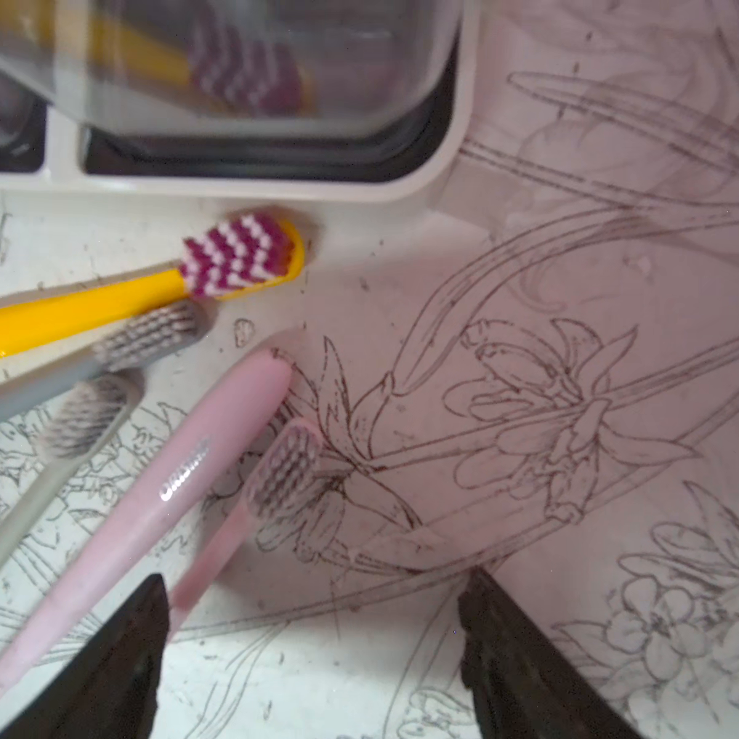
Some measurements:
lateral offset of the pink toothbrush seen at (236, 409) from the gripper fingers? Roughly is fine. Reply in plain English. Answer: 2 centimeters to the left to line up with the pink toothbrush seen at (236, 409).
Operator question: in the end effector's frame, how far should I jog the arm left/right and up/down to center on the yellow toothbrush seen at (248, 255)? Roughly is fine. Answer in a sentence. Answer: The sideways and vertical offset from the gripper's axis to the yellow toothbrush seen at (248, 255) is 1 centimeter to the left and 7 centimeters up.
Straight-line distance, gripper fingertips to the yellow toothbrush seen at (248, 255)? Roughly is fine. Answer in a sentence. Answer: The gap is 7 centimeters.
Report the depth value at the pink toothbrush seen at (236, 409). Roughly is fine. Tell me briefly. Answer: Estimated at 10 centimeters.
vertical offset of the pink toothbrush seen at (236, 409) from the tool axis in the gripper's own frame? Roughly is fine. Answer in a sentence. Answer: I'd say 4 centimeters up.
